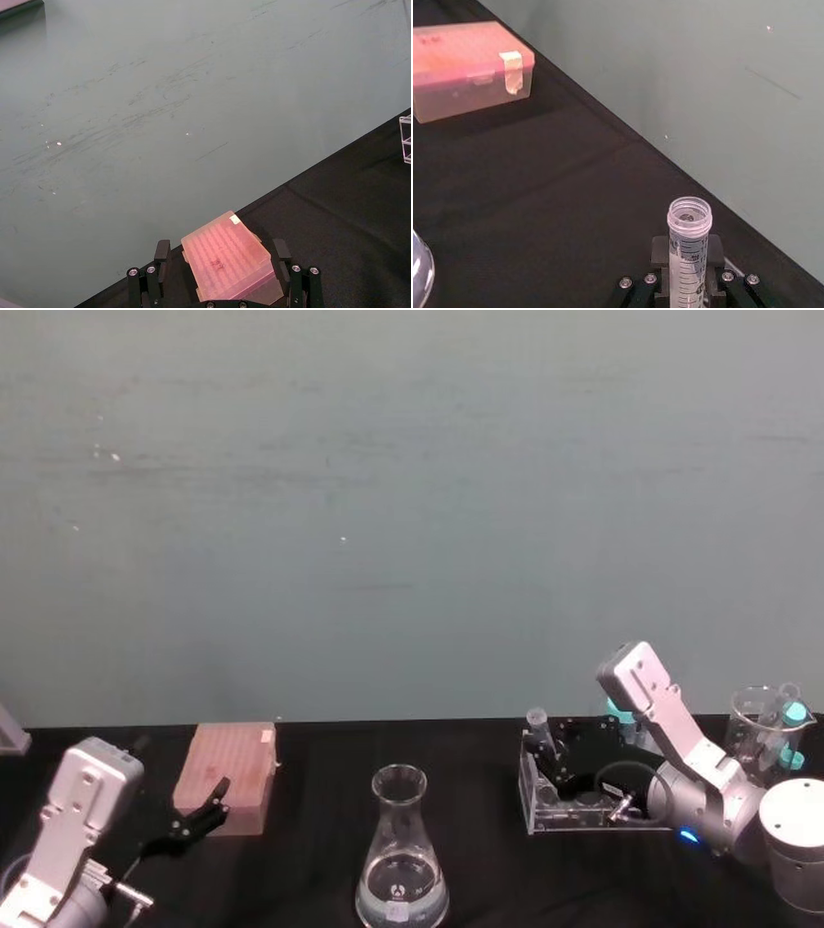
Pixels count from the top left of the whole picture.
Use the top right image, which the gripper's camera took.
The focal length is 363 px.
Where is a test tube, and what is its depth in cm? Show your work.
Location: (689, 252)
Endpoints: (668, 258), (706, 258)
Apparent size = 706 - 668 = 38 px
Actual size ≈ 1.5 cm
Distance from the camera = focal length × actual size / apparent size = 363 × 1.5 / 38 = 14.3 cm
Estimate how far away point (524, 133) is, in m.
0.359
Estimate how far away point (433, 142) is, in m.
0.318
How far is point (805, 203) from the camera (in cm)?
71.5
